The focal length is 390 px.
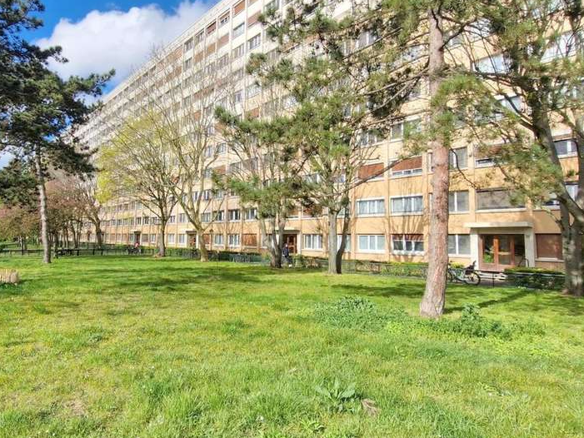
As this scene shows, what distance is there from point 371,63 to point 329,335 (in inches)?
261

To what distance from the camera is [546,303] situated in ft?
44.3

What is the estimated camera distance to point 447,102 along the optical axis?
8472 mm

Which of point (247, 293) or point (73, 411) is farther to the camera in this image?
point (247, 293)

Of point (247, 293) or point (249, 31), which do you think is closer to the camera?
point (247, 293)

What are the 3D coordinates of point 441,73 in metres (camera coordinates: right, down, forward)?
(3.16, -3.19, 9.01)

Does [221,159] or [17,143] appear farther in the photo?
[221,159]

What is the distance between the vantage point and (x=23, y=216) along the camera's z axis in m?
35.5

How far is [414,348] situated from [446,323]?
2170 millimetres

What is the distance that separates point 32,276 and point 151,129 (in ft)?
49.0

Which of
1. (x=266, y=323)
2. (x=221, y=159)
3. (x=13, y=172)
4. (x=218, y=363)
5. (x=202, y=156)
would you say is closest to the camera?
(x=218, y=363)

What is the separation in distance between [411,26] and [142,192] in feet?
95.4

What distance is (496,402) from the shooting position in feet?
15.5

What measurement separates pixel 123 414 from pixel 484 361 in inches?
199

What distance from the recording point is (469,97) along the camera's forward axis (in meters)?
8.38

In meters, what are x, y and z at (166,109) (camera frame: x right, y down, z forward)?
(-9.19, -7.97, 26.97)

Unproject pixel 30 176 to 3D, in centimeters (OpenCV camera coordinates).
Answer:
(-962, -157, 1300)

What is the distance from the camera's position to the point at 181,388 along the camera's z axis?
14.5 ft

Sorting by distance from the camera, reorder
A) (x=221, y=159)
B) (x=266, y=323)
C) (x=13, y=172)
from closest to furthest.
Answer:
(x=266, y=323) < (x=13, y=172) < (x=221, y=159)

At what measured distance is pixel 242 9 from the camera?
43.8m

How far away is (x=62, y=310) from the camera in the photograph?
879 centimetres

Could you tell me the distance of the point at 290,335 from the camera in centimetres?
722

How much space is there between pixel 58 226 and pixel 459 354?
1653 inches
